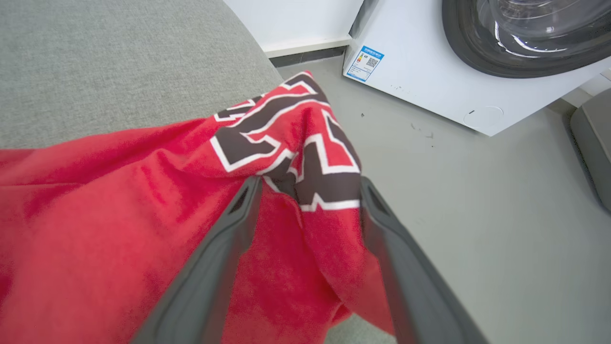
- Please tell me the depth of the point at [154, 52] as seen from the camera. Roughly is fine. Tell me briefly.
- Depth: 0.17 metres.
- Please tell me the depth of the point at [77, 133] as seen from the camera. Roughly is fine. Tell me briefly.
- Depth: 0.13 metres.
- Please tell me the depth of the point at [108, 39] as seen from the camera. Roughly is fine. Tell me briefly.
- Depth: 0.16 metres.
